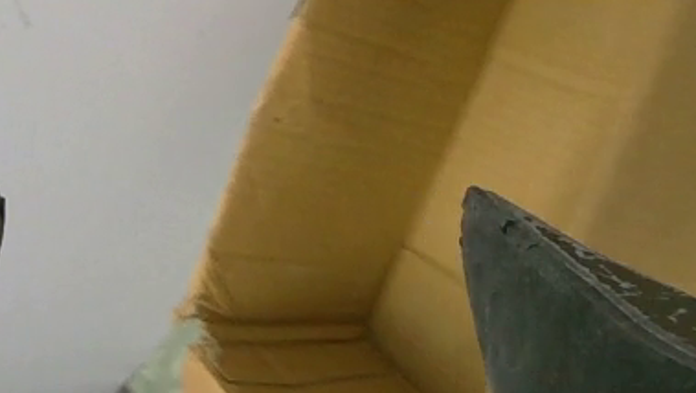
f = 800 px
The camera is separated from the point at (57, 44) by 14 inches.
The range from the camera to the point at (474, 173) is 17 inches.
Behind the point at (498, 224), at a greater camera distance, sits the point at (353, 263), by 12 inches.
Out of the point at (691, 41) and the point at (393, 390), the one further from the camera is the point at (393, 390).
